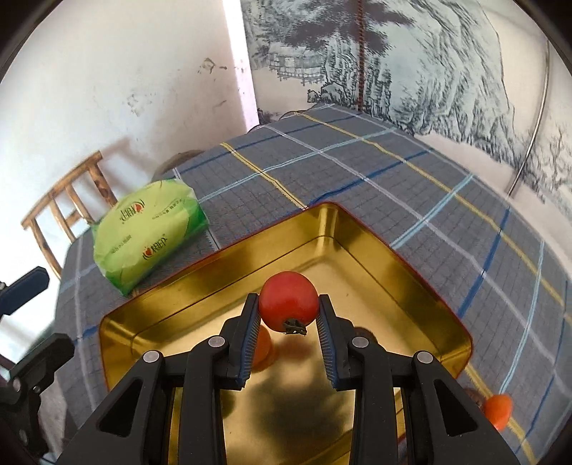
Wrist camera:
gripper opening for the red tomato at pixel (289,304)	30 millimeters.
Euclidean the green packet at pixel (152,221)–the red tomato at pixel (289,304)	180 millimeters.
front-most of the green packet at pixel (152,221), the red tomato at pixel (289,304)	The red tomato.
